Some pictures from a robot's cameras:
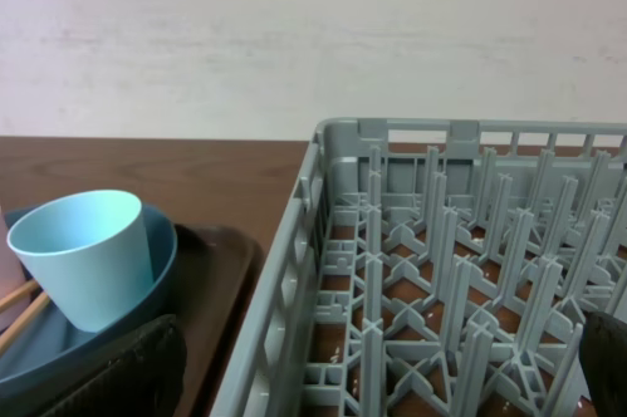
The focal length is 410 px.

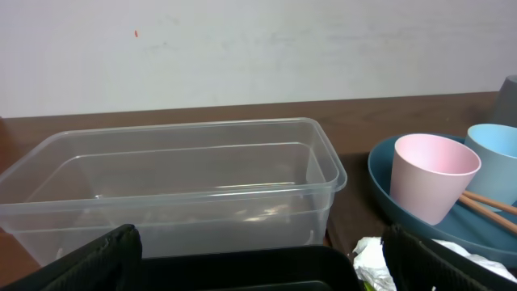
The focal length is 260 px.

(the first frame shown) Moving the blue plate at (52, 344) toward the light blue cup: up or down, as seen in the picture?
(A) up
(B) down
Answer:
A
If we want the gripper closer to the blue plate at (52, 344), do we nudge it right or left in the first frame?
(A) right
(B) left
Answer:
B
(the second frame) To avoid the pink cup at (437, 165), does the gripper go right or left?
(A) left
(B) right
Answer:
A
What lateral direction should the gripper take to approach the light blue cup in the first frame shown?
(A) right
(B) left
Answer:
B
